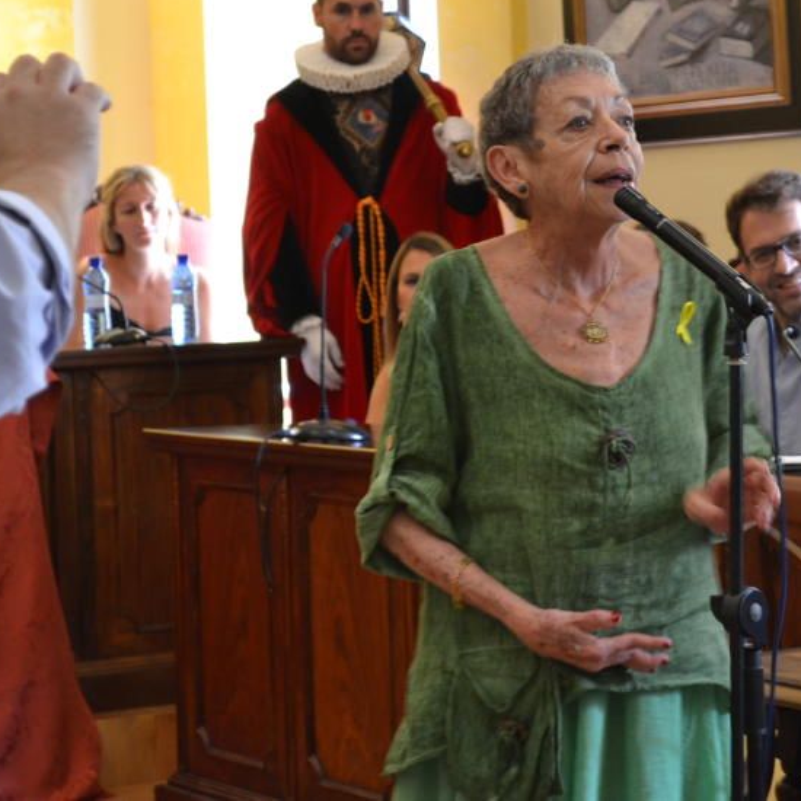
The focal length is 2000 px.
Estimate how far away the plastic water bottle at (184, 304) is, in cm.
580.5
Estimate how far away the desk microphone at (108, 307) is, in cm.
539.1
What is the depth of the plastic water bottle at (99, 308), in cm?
603.1
